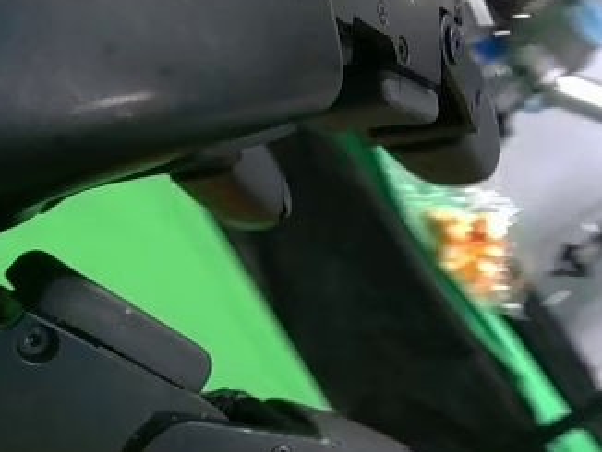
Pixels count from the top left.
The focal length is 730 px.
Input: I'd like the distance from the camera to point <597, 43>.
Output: 1088 millimeters
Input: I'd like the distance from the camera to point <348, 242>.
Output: 985 millimeters
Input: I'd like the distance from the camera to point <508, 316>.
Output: 1135 millimeters
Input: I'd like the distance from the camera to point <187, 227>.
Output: 655 millimeters
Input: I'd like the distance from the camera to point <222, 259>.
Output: 668 millimeters
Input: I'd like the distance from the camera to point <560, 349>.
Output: 1292 millimeters
